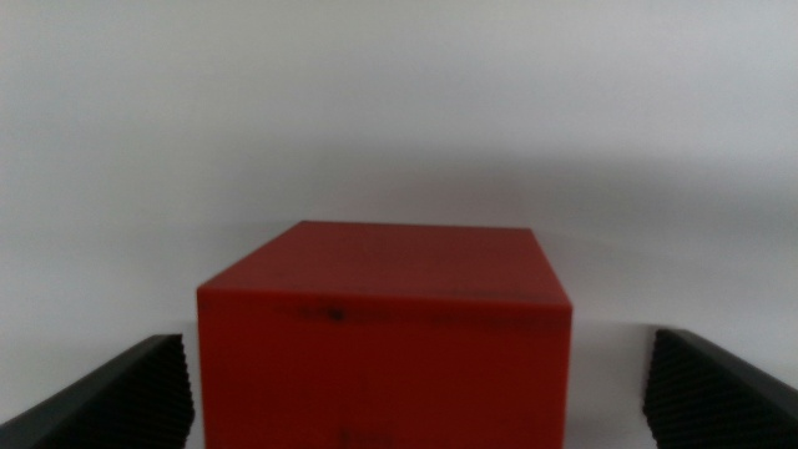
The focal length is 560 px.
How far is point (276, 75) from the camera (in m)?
0.119
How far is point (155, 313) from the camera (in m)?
0.132
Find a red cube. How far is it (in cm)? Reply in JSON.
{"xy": [387, 328], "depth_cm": 8.2}
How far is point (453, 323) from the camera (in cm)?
8.2
